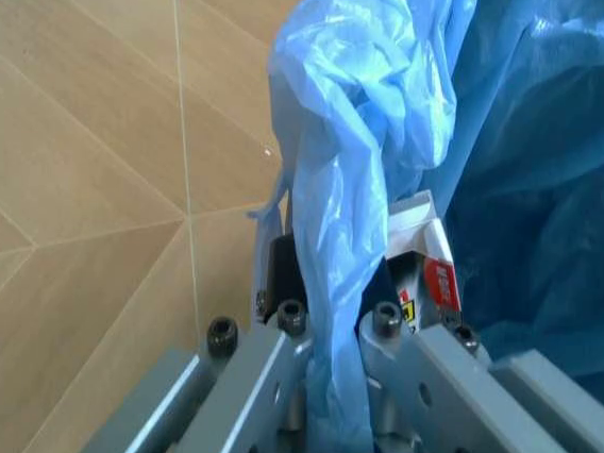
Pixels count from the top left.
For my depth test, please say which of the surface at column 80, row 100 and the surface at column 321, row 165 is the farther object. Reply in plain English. Looks like the surface at column 80, row 100.
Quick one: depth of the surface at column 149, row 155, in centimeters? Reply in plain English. That's 52.1 centimeters.
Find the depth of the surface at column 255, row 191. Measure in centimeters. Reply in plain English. Estimated at 51.9 centimeters.
